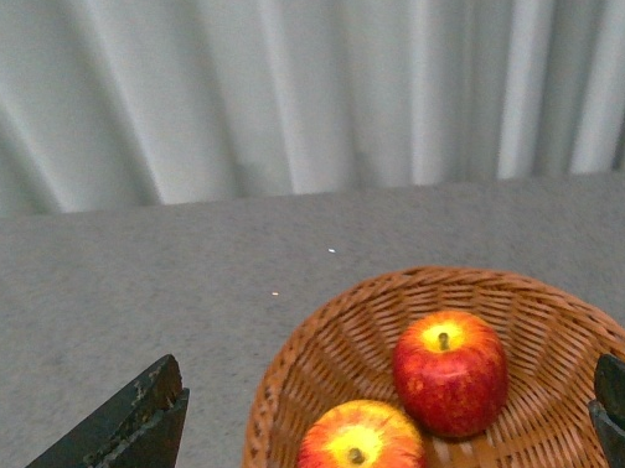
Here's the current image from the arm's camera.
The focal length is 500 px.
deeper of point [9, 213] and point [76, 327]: point [9, 213]
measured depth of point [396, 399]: 33.5 cm
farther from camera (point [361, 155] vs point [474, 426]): point [361, 155]
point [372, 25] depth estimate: 51.0 cm
